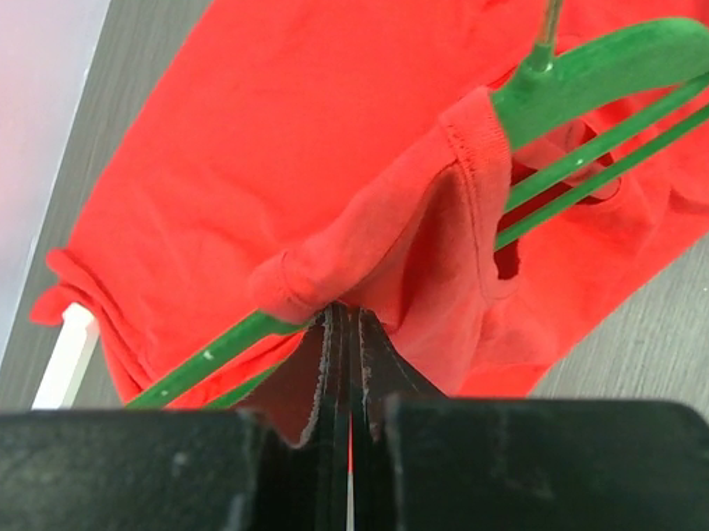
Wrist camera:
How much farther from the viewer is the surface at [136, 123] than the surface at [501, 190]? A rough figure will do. 418 mm
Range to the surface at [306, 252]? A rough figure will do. 127 mm
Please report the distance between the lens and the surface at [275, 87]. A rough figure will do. 482 mm
